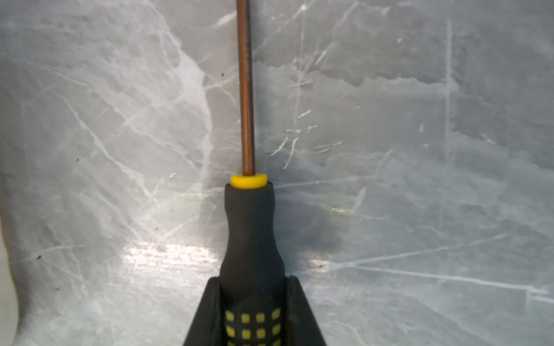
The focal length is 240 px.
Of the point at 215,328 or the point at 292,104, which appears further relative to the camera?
the point at 292,104

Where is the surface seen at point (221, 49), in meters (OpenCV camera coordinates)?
(-0.022, -0.045, 0.088)

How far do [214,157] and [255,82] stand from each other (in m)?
0.033

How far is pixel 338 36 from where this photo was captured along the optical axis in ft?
0.292

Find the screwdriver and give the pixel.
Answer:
[249, 234]

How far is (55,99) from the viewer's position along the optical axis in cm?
8.9

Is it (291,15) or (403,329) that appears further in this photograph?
(403,329)

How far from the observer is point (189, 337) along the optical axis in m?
0.065

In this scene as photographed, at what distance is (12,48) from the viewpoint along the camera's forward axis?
0.084 meters

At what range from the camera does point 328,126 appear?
0.097 metres

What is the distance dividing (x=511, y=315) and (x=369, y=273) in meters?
0.069

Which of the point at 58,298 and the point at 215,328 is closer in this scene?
the point at 215,328

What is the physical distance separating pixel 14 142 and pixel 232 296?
0.108 meters

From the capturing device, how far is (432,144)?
10.1 cm

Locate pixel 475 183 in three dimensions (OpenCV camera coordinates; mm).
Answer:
(82, 4, 105)

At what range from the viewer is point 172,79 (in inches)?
3.53

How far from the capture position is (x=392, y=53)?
0.091m

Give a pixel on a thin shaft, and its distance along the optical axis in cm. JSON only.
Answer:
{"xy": [246, 57], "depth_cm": 8.6}

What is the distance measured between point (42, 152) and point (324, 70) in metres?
0.121
